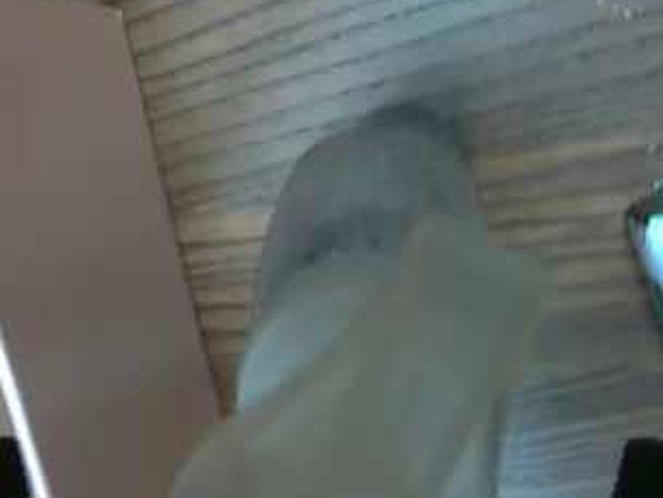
Along the viewing direction, how far away is the spot at pixel (369, 95) in cm? No need to be exact.
22
For this image, determine the depth of the spot at pixel (609, 234). In cm, please. No need to be exact.
22
Distance of the spot at pixel (9, 298) from camera < 9 cm? Reply YES or NO.
NO
How far back from the lens is the spot at pixel (651, 269) in cm? No need to be exact.
20
What distance is the spot at pixel (605, 365) from the camera at in cm? No need to be exact.
23
